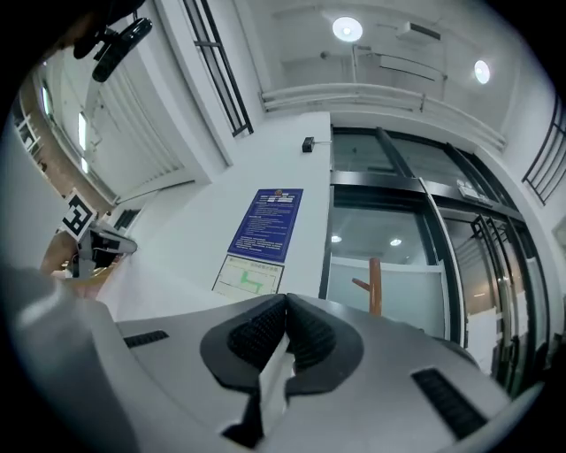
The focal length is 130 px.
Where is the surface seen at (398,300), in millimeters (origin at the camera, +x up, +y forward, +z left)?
(-438, 617, -680)

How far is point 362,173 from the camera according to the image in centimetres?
112.0

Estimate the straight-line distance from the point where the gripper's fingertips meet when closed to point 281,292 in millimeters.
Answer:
408

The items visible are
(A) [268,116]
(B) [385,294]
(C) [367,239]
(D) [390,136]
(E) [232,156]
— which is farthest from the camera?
(A) [268,116]

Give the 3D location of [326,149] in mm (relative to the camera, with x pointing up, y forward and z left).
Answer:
(683, 1023, -340)

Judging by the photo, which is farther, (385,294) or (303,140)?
(303,140)

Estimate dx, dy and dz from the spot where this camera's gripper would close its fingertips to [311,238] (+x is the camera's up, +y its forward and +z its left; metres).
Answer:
(0.010, 0.470, -0.115)

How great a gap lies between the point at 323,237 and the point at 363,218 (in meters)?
0.72

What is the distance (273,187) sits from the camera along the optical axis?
0.84m

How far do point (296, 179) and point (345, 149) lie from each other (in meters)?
1.73

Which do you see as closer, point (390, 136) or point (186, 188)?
point (186, 188)

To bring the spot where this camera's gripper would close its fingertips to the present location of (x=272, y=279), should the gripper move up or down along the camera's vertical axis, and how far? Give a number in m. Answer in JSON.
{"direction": "down", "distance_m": 0.145}

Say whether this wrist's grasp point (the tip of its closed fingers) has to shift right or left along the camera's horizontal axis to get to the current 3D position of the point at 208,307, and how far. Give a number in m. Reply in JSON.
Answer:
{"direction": "left", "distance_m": 0.331}

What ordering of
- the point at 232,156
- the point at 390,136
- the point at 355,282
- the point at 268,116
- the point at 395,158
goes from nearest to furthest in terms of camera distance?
the point at 355,282 → the point at 232,156 → the point at 395,158 → the point at 390,136 → the point at 268,116

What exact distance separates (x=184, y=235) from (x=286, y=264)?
0.75 meters

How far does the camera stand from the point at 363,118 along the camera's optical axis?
1.87m

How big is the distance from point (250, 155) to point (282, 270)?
126.4 cm

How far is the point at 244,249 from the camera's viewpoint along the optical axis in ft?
2.00

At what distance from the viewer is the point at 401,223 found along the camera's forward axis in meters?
0.97

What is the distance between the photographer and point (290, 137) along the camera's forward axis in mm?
1348

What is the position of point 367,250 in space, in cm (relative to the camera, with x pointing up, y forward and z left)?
(-16.4, 90.0, -59.6)

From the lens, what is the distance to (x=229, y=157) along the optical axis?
3.891ft

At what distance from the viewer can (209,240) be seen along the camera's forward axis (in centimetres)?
70.1

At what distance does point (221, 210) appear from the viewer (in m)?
0.83

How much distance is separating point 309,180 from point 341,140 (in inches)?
80.95

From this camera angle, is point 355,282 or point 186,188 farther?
point 186,188

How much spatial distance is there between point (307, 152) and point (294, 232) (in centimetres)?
80.4
